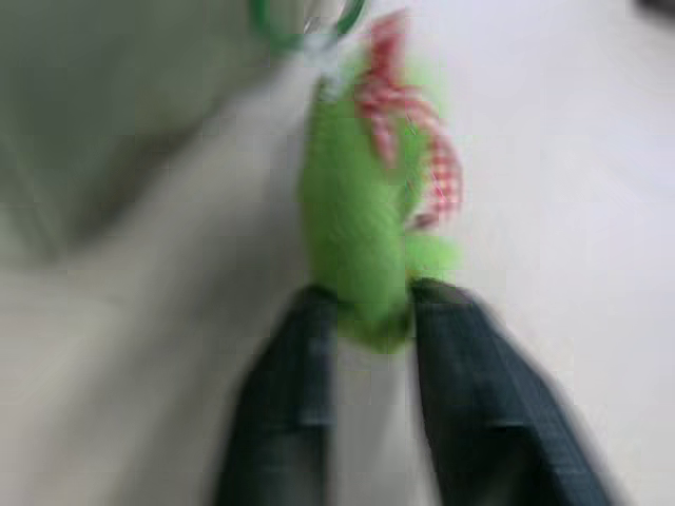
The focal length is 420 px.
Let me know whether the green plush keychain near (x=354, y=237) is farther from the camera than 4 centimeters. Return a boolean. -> true
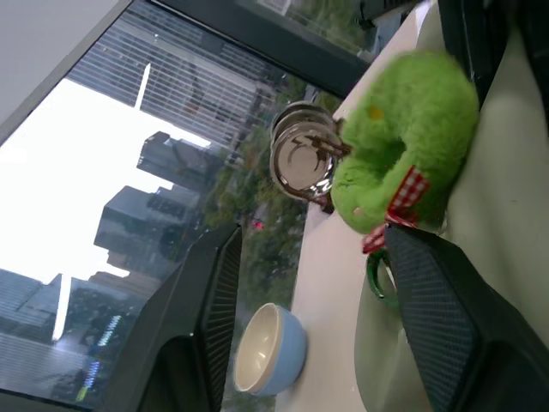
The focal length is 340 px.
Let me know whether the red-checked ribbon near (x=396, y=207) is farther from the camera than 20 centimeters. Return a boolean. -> false
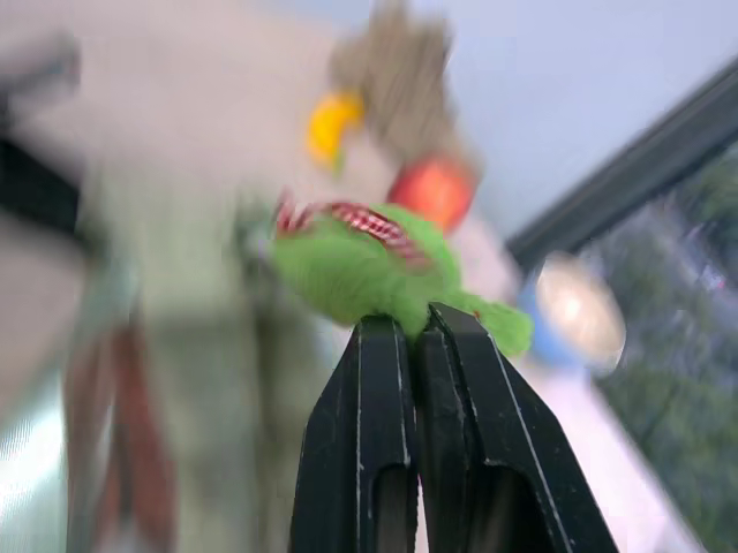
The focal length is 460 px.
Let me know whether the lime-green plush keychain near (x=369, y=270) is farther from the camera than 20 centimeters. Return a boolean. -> false
